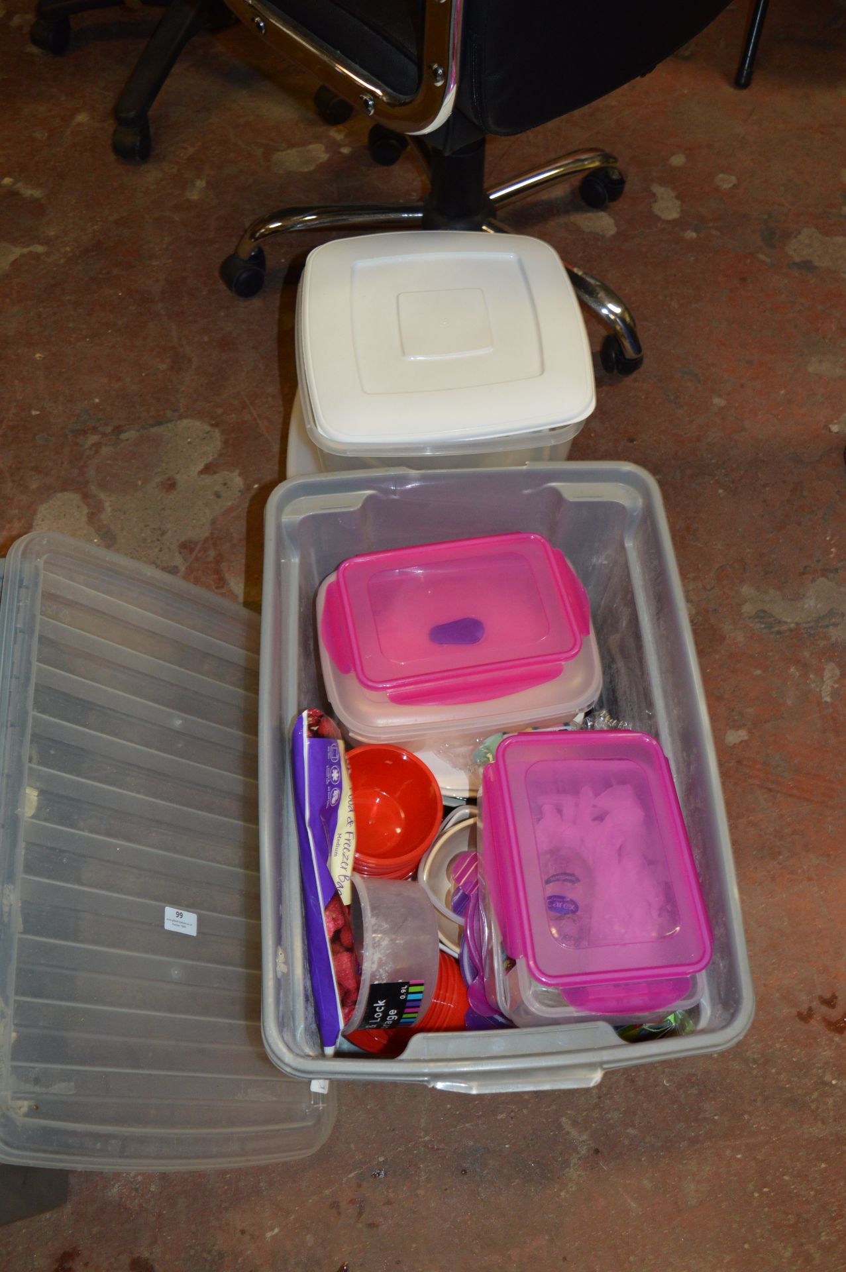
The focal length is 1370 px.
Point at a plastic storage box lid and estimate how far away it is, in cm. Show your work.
Position in the image: (439, 342)
Endpoints: (297, 342), (589, 348)
Span in the image = √((589 - 297)² + (348 - 342)²) = 292 px
True span ≈ 28.0 cm
Distance from the camera = focal length × true span / span in the image = 1370 × 28.0 / 292 = 131.4 cm
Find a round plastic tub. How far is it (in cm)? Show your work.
Position in the image: (393, 953)
Endpoints: (392, 879), (392, 1025)
Span in the image = 1025 - 879 = 146 px
True span ≈ 12.4 cm
Distance from the camera = focal length × true span / span in the image = 1370 × 12.4 / 146 = 116.4 cm
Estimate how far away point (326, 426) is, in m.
1.260
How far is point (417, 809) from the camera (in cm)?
128.4
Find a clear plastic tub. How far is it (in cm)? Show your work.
Position in the image: (631, 692)
Endpoints: (478, 474), (519, 1089)
Span in the image = √((519 - 478)² + (1089 - 474)²) = 616 px
True span ≈ 55.3 cm
Distance from the camera = focal length × true span / span in the image = 1370 × 55.3 / 616 = 123.0 cm
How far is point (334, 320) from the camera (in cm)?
131.6
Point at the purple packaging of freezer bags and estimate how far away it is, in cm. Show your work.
Position in the image: (324, 869)
Endpoints: (315, 711), (332, 1049)
Span in the image = √((332 - 315)² + (1049 - 711)²) = 338 px
True span ≈ 27.9 cm
Distance from the camera = focal length × true span / span in the image = 1370 × 27.9 / 338 = 113.1 cm
